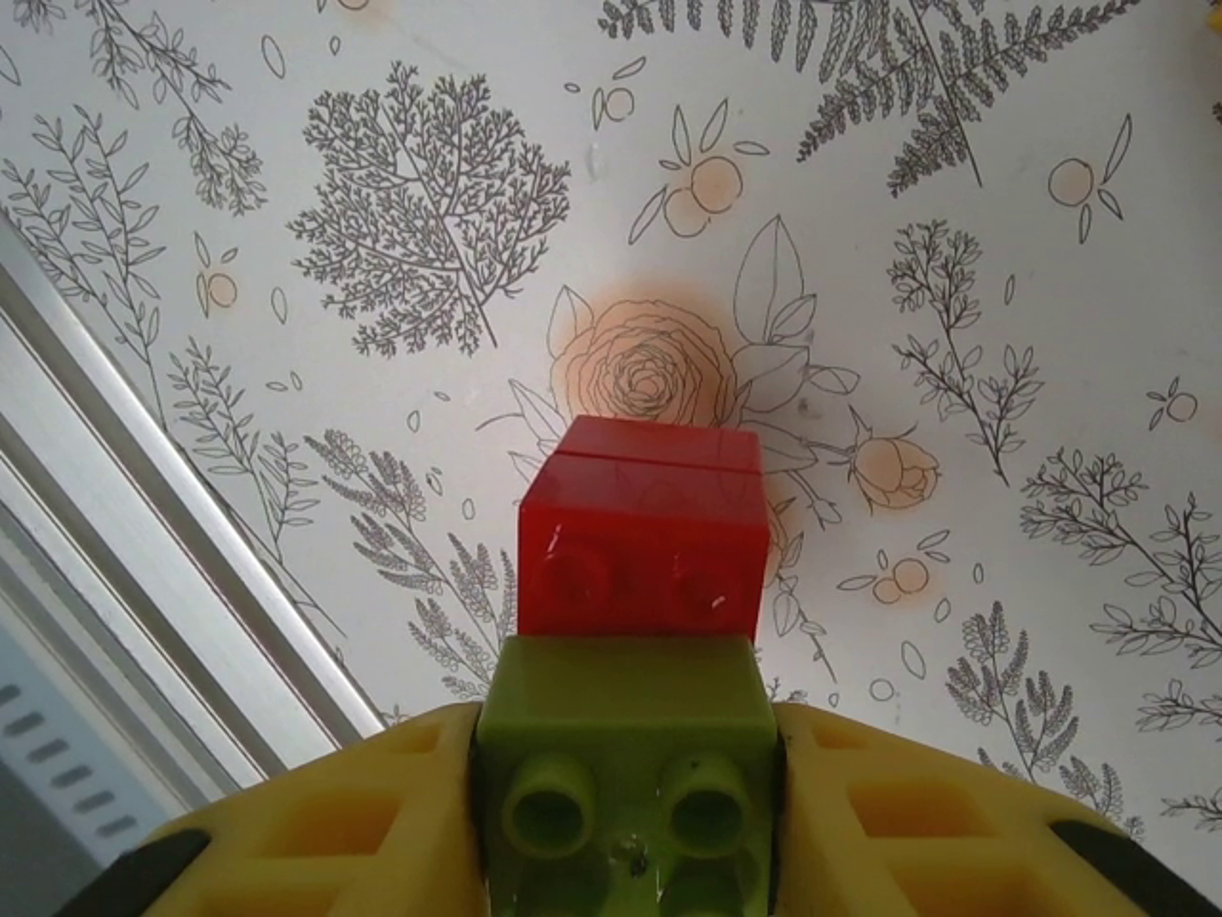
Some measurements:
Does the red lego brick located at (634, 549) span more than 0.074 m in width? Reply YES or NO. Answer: NO
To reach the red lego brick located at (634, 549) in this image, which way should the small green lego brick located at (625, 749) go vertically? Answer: up
